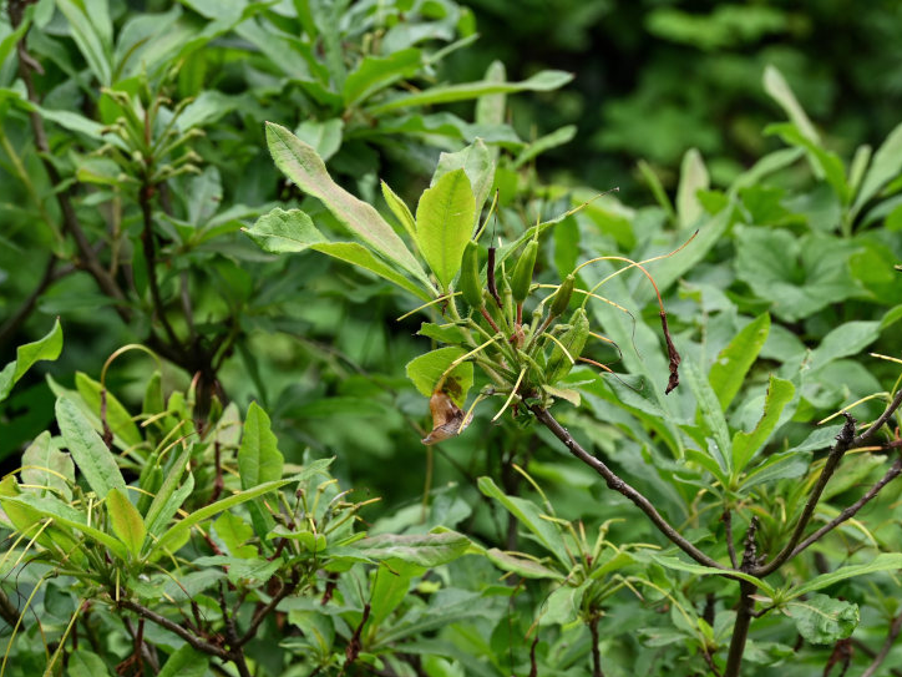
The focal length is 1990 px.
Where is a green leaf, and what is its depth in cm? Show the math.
Location: (472, 91)
Edge pixels: (368, 109), (572, 75)
Size in pixels = sqrt((572 - 368)^2 + (109 - 75)^2) = 207 px
Physical size: about 9.0 cm
Distance = focal length * physical size / size in pixels = 1990 * 9.0 / 207 = 86.5 cm
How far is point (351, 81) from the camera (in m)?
0.852
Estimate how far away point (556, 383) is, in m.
0.622
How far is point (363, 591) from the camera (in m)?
0.753
